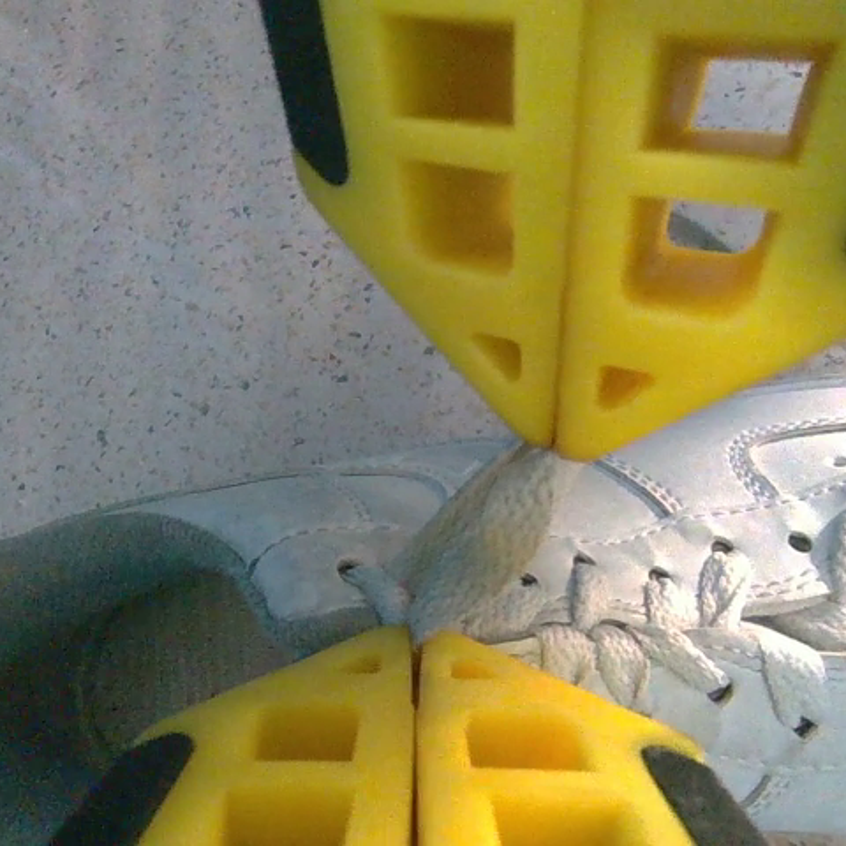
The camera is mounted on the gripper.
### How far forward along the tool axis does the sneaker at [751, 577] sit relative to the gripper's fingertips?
Roughly 22 mm.

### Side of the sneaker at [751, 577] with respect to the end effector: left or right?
Right, I think.

